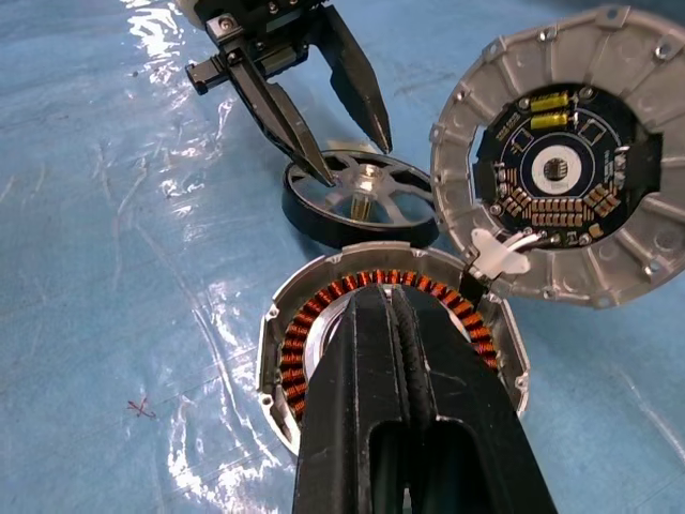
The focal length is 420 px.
- Which one's nearer, the surface at [128, 438] or the surface at [322, 31]?
a. the surface at [128, 438]
b. the surface at [322, 31]
- a.
- What depth would a depth sensor at the camera report for the surface at [20, 417]?
a. 175 millimeters
b. 741 millimeters
c. 360 millimeters
d. 1523 millimeters
- a.
- Judging by depth only, is the surface at [87, 320] nearer to the viewer than the surface at [500, 190]?
a. Yes
b. No
- b.
